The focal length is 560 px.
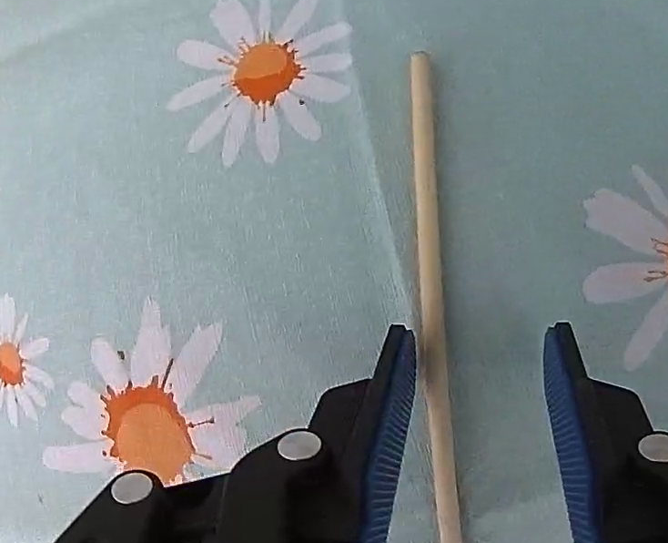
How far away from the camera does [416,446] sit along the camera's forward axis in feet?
0.434

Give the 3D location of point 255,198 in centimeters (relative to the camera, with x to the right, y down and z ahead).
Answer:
(-2.1, -1.9, 14.8)

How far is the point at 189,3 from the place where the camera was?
0.534 feet

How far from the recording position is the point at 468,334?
0.135m

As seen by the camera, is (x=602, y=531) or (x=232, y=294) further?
(x=232, y=294)

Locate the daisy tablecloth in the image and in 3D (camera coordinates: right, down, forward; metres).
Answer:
(99, 158), at (-0.073, -0.031, 0.158)

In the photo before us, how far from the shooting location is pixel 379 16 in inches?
5.99

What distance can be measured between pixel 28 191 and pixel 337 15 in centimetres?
11.2

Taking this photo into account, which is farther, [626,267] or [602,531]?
[626,267]

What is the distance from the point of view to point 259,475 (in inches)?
3.16

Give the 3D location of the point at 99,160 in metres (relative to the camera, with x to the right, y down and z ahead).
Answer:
(-0.072, -0.030, 0.158)

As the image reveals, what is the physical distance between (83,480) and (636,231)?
0.169 m

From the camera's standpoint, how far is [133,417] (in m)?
0.144

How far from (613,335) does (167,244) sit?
0.120 meters

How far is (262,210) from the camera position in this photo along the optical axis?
0.148 m

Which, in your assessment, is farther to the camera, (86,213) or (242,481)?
(86,213)

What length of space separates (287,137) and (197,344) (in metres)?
0.060

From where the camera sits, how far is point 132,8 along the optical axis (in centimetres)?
16.6
